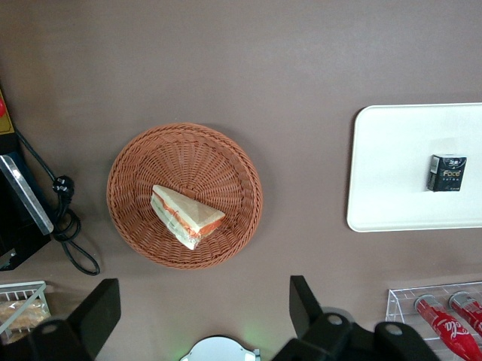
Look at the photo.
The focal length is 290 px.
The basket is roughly 0.292 metres across.
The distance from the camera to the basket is 0.565 metres.
